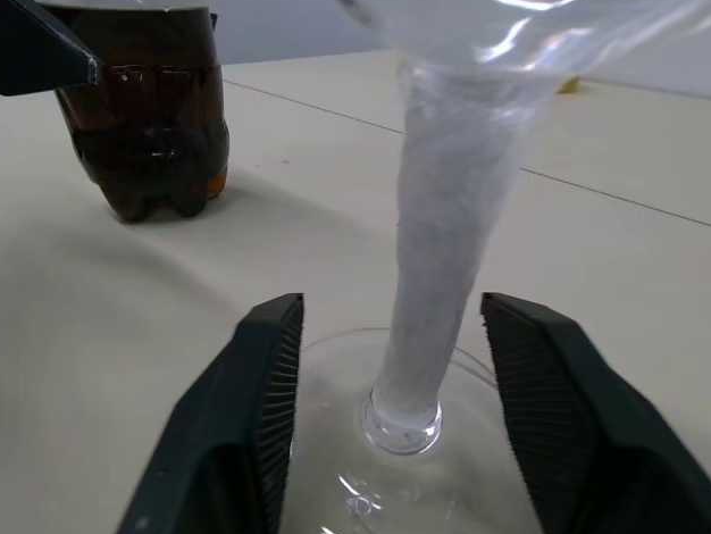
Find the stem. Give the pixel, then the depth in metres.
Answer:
[444, 219], 0.070 metres

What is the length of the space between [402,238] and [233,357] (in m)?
0.04

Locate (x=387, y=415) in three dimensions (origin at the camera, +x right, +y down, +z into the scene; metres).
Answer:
(0.008, 0.037, 0.111)

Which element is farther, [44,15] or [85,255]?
[85,255]

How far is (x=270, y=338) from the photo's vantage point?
73 mm

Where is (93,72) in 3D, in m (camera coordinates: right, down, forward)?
(-0.074, -0.055, 0.124)

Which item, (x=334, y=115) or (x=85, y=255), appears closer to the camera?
(x=85, y=255)

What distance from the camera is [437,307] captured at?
0.267ft

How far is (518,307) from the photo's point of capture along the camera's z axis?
8.3 cm

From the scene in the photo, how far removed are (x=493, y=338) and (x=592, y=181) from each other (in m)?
0.24

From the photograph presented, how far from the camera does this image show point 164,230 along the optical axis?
0.22 metres

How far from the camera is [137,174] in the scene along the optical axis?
0.658ft

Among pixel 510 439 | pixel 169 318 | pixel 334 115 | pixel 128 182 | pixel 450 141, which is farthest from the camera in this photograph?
pixel 334 115

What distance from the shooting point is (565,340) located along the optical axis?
71 millimetres

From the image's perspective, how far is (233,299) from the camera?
166 mm

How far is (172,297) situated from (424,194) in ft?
0.42

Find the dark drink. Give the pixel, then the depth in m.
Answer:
[150,141], 0.196 m

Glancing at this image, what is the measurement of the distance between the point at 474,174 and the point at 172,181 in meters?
0.18

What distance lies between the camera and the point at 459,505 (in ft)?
0.33
